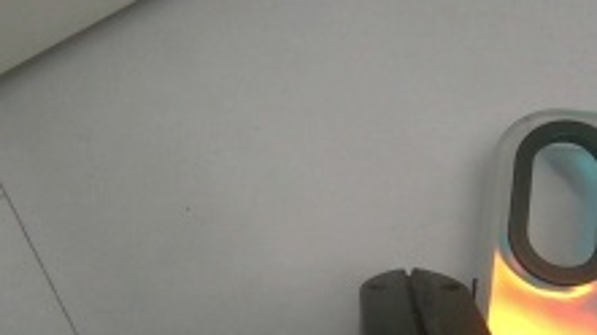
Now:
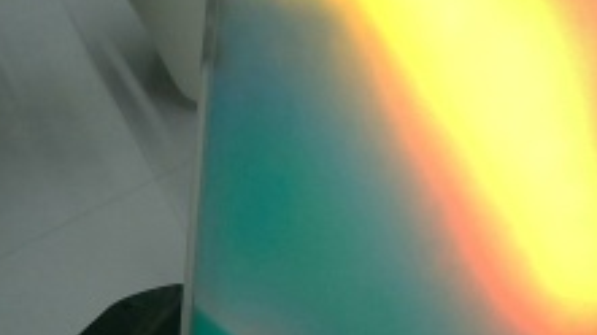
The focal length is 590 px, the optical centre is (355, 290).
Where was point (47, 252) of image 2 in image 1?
out of view
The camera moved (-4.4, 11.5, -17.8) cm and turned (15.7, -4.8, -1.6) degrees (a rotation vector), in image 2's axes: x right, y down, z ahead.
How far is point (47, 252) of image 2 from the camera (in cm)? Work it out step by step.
Same point in image 1: out of view, so can't triangulate
Estimated depth: about 28.1 cm
